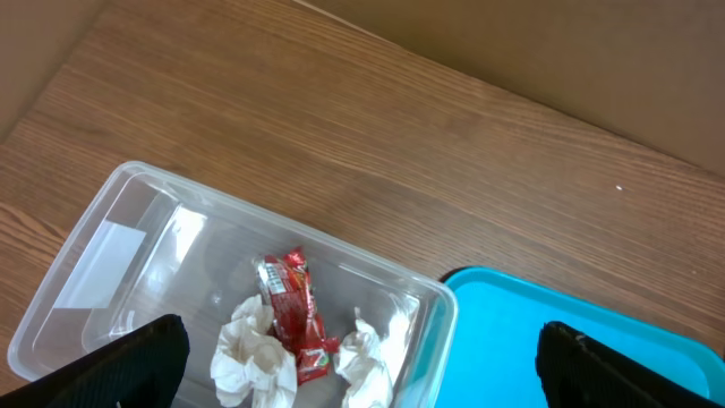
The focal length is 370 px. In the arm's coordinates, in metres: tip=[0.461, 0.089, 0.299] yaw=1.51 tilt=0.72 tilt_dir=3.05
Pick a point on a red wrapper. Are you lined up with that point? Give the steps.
Red wrapper: at (286, 282)
Going straight down, the gripper lands at: (355, 311)
Error right in the picture ≈ -0.068 m
Error up in the picture ≈ 0.028 m
Picture right, in the arm's axes = (cos(yaw), sin(yaw)) = (cos(1.51), sin(1.51)) = (0.061, 0.998)
Picture up, in the arm's axes = (-sin(yaw), cos(yaw)) = (-0.998, 0.061)
Move = error right · picture right + error up · picture up = -0.068 · (0.061, 0.998) + 0.028 · (-0.998, 0.061) = (-0.032, -0.066) m
Target = tip + move = (0.461, 0.089) + (-0.032, -0.066) = (0.429, 0.023) m
Length of the move = √((-0.032)² + (-0.066)²) = 0.073 m
Lined up (within 0.02 m)? 0.073 ≥ 0.02, so no
